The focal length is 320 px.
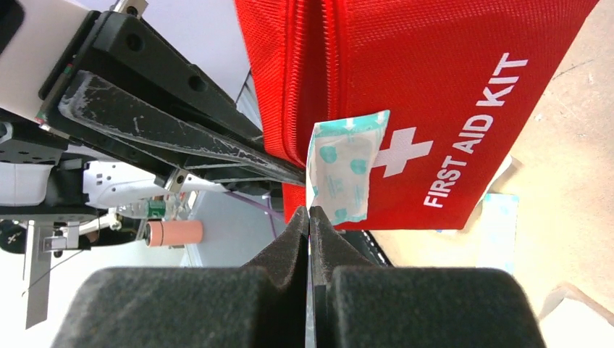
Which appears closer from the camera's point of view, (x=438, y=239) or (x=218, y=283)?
(x=218, y=283)

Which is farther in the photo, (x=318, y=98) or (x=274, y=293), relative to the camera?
(x=318, y=98)

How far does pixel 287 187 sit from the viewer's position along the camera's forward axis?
206 mm

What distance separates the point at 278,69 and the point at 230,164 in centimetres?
8.5

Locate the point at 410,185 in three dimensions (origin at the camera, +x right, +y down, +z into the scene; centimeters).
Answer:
(5.7, 0.4, 18.3)

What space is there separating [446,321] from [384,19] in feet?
0.340

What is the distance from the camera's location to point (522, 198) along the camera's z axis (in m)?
0.296

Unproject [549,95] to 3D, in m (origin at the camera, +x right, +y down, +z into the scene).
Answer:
(0.216, -0.077, 0.283)

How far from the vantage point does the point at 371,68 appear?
120mm

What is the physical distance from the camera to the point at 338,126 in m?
0.131

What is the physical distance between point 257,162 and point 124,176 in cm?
35.3

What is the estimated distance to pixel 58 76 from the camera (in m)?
0.142

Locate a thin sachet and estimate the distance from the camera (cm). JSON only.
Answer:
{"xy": [346, 170], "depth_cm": 14.4}

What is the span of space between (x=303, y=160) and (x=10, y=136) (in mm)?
213

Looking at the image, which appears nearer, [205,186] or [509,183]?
[509,183]

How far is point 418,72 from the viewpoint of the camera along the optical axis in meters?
0.126

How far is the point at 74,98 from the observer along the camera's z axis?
13.2 cm

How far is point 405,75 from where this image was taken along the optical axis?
0.126 meters
